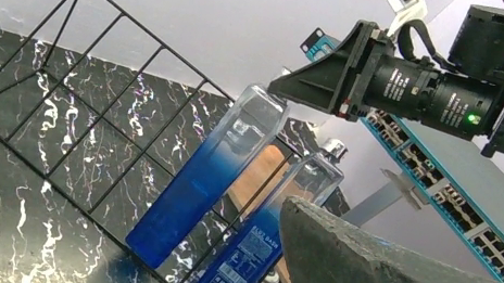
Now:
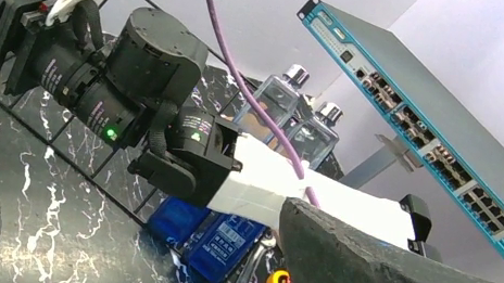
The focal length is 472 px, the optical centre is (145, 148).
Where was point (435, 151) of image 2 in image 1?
[443, 191]
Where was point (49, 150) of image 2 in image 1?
[46, 184]
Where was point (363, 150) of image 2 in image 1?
[367, 185]
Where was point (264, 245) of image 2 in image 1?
[266, 282]
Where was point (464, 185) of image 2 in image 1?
[475, 228]
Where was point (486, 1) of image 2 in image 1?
hidden
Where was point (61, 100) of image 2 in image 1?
moved
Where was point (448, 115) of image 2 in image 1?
[455, 152]
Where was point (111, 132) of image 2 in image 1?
moved
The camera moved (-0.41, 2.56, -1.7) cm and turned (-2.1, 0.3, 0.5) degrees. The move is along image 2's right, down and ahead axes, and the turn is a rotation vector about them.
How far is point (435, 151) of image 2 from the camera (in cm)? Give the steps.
Match in image 1: (443, 191)
Lens distortion: small
With the camera's turn undone = (443, 191) rotated by (2.1, -0.3, -0.5) degrees = (439, 171)
Shift in y = 171 − 151 = 20 px
Pixels from centre = 171 − 148 = 23 px
Depth = (focal length × move down − pixels from centre × move ahead) / shift = (472 × 2.56 − 23 × (-1.7)) / 20 = (1208.32 − (-39.1)) / 20 = 1247.42 / 20 = 62.4 cm
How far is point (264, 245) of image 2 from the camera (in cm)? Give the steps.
Match in image 1: (266, 282)
Lens distortion: small
With the camera's turn undone = (266, 282) rotated by (2.1, -0.3, -0.5) degrees = (263, 262)
Shift in y = 262 − 245 = 17 px
Pixels from centre = 262 − 148 = 114 px
Depth = (focal length × move down − pixels from centre × move ahead) / shift = (472 × 2.56 − 114 × (-1.7)) / 17 = (1208.32 − (-193.8)) / 17 = 1402.12 / 17 = 82.5 cm
